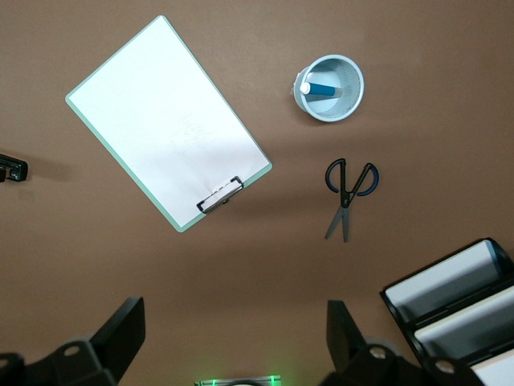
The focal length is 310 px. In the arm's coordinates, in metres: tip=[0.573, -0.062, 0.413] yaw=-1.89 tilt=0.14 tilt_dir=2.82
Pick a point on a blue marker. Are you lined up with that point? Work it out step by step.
Blue marker: at (309, 88)
Where the gripper would land: (250, 169)
Gap right in the picture ≈ 0.083 m
Gap up in the picture ≈ 0.130 m
Picture right, in the arm's axes = (cos(yaw), sin(yaw)) = (cos(-1.89), sin(-1.89)) = (-0.314, -0.949)
Picture up, in the arm's axes = (-sin(yaw), cos(yaw)) = (0.949, -0.314)
Move = gap right · picture right + gap up · picture up = 0.083 · (-0.314, -0.949) + 0.130 · (0.949, -0.314) = (0.097, -0.120) m
Goal = tip + move = (0.573, -0.062) + (0.097, -0.120) = (0.670, -0.182) m
Distance to move = √(0.097² + (-0.120)²) = 0.154 m
Lined up (within 0.02 m)? 0.154 ≥ 0.02, so no
